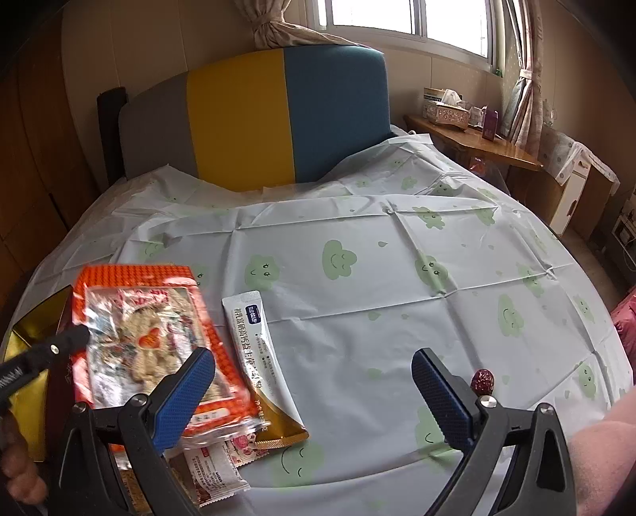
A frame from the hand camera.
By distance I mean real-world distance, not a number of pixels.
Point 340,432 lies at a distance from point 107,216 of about 67.2 cm.
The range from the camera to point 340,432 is 17.3 cm.
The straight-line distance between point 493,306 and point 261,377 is 27.6 cm.
